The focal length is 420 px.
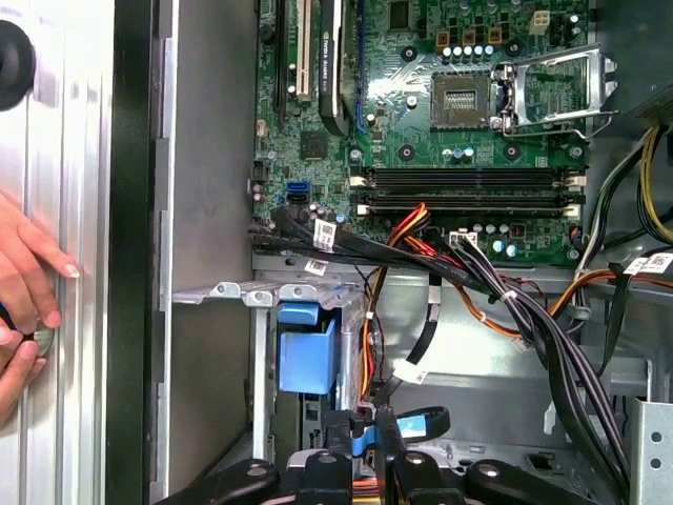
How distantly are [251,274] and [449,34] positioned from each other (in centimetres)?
23.4

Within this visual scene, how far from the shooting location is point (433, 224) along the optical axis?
30.5 cm

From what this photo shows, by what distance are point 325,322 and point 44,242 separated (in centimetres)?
31.4

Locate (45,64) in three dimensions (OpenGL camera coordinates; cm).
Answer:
(-26.9, 17.9, -38.4)

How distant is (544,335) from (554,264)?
87mm

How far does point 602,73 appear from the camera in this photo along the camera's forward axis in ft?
0.873

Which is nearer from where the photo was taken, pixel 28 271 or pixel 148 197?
pixel 148 197

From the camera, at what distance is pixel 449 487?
93 mm

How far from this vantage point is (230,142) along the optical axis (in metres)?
0.291

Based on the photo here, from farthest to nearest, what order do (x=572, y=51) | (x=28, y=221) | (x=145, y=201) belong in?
(x=28, y=221) > (x=572, y=51) > (x=145, y=201)

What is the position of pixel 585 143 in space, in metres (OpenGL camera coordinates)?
(0.177, 0.080, -0.292)

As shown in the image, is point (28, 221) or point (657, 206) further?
point (28, 221)

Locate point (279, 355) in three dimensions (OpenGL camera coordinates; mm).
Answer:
(-25, -44, -186)

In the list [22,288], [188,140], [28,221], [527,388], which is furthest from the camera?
[28,221]

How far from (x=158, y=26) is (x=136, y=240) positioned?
0.093 m

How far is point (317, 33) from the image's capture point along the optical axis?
317mm

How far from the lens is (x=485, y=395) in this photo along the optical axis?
321 mm

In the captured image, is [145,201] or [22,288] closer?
[145,201]

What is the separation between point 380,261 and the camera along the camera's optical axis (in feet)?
0.828

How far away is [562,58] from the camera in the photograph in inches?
11.03

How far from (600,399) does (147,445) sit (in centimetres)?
21.8

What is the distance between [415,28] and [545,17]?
0.088 m

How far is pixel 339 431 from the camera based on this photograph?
0.425ft
